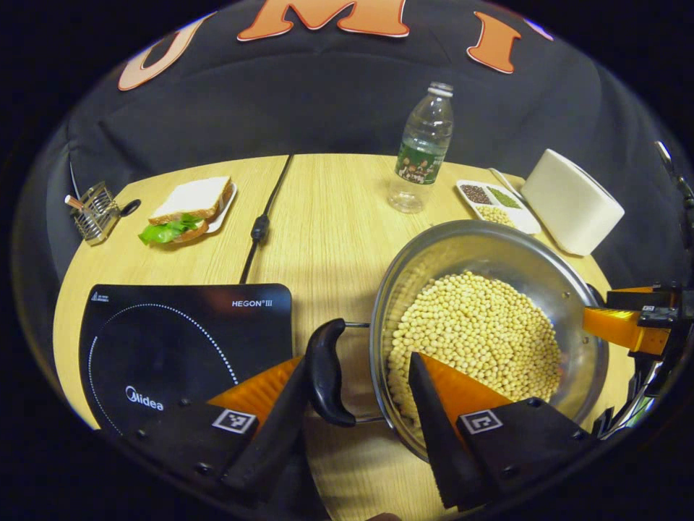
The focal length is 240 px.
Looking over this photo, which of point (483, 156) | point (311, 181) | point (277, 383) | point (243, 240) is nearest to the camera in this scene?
point (277, 383)

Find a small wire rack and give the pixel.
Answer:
(93, 211)

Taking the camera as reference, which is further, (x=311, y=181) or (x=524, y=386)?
(x=311, y=181)

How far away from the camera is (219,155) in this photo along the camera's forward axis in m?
0.435

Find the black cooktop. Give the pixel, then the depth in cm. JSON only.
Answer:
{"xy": [178, 347], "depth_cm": 12.5}

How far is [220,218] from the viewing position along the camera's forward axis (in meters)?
0.271

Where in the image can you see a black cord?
(262, 224)

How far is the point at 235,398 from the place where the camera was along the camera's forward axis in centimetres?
8.0

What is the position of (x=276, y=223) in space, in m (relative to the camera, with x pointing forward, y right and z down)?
(0.289, -0.093, -0.056)

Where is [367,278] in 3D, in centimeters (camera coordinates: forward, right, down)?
(24.1, 2.2, 2.1)

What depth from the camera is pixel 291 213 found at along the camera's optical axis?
304 millimetres

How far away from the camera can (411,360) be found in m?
0.132

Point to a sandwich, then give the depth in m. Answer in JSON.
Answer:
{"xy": [189, 210], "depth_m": 0.235}

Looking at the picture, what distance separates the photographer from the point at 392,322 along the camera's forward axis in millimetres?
185

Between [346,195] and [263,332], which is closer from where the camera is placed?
[263,332]

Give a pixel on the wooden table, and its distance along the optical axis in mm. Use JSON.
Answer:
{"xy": [330, 217], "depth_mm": 304}

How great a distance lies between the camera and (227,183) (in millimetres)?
303

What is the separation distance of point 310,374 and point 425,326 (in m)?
0.121

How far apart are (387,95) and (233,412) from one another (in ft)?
1.892

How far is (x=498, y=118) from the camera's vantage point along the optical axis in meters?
0.389

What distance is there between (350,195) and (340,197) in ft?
0.053

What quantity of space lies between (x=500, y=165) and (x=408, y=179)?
19.19 inches
